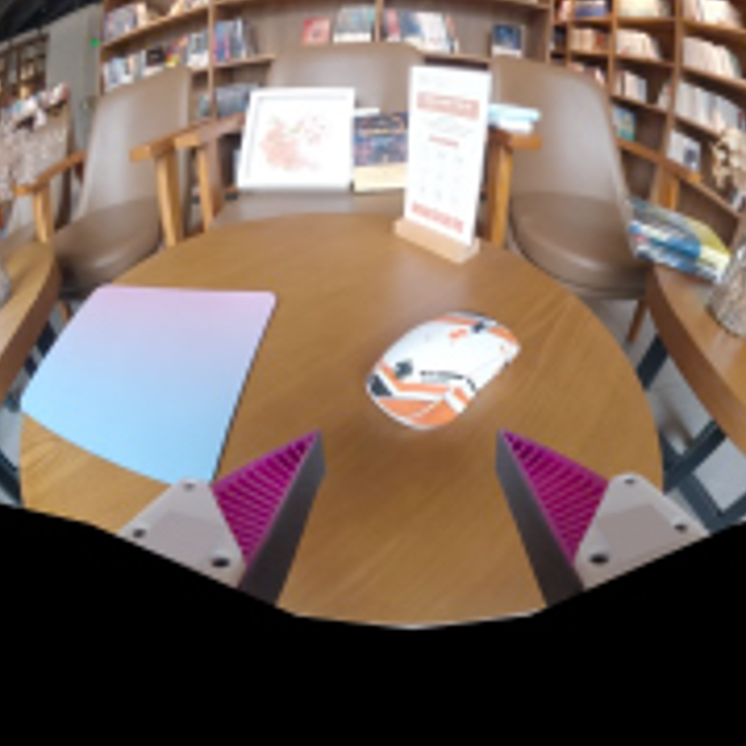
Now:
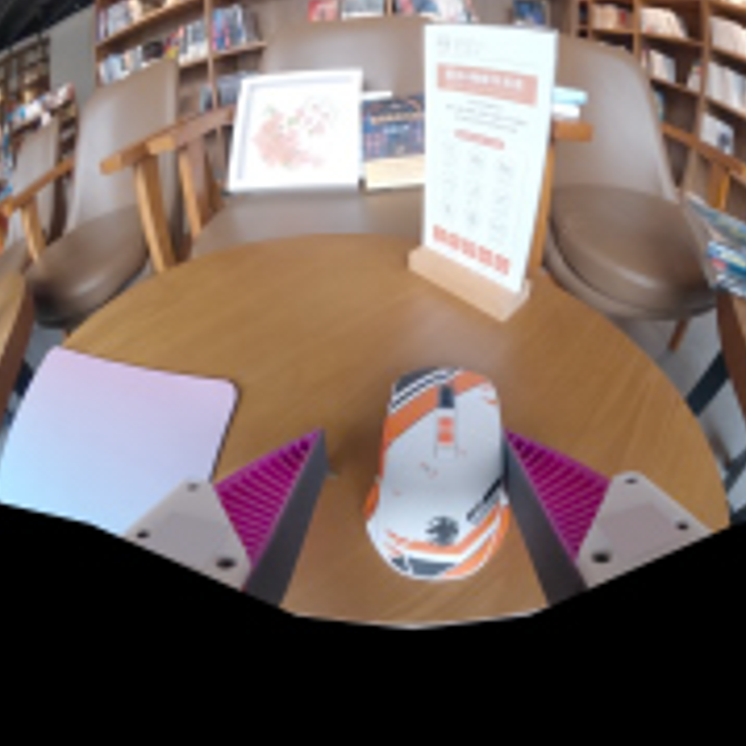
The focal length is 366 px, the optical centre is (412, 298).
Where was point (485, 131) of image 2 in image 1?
[447, 136]
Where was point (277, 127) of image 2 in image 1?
[280, 135]
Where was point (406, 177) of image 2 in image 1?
[389, 181]
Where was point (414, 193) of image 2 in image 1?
[396, 194]
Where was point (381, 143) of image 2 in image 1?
[369, 153]
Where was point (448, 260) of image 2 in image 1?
[422, 226]
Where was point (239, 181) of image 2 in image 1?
[247, 179]
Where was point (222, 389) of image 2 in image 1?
[264, 297]
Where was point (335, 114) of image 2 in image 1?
[330, 126]
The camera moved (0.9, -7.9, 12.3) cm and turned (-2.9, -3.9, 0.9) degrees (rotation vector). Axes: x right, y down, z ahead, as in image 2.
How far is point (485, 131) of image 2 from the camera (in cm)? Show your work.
Match in image 1: (447, 136)
Lens distortion: too large to triangulate
Depth ≈ 22.8 cm
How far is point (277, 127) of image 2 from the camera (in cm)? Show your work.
Match in image 1: (280, 135)
Lens distortion: too large to triangulate
Depth ≈ 69.9 cm
